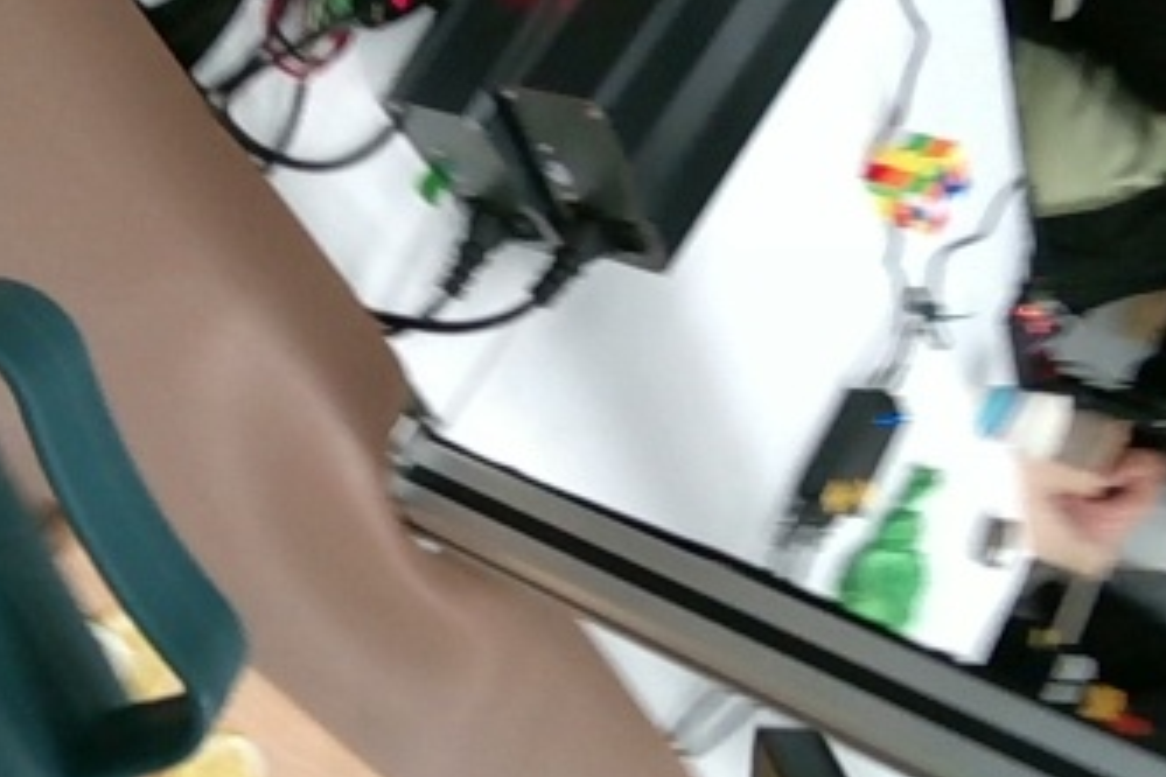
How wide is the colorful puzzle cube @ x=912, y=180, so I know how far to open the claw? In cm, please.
7.9 centimetres
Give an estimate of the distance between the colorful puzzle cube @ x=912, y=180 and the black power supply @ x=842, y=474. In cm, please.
25.3 centimetres
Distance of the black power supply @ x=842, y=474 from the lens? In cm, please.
113.9 centimetres
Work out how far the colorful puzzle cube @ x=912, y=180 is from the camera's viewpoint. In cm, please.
107.4 centimetres
